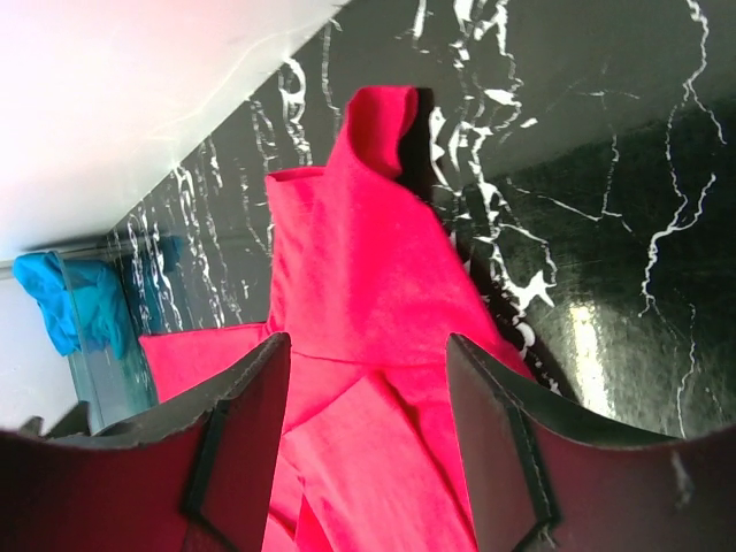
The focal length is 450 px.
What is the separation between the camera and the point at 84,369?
2.736 feet

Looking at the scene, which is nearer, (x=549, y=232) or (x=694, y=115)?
(x=694, y=115)

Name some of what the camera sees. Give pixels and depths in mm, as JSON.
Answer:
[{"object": "sleeve", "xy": [368, 219], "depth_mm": 220}]

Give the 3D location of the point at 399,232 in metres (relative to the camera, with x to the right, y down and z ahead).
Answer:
(0.013, -0.023, 0.216)

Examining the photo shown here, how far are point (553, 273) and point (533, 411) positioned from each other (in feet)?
0.334

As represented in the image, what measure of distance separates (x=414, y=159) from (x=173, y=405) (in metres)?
0.160

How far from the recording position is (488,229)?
188 mm

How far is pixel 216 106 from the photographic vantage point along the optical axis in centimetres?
31.8

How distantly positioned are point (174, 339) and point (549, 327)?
49.1 centimetres

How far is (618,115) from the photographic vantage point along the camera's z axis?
14.3 centimetres

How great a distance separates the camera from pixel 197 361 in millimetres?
503

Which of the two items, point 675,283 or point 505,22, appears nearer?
point 675,283

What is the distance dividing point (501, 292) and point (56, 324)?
0.867 metres

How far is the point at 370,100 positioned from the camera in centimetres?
21.1

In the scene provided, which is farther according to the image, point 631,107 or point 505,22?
point 505,22

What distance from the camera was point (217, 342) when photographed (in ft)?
1.451

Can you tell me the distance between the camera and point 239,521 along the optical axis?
91 mm

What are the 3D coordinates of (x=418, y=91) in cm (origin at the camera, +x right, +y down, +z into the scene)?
(2.0, -8.5, 20.1)
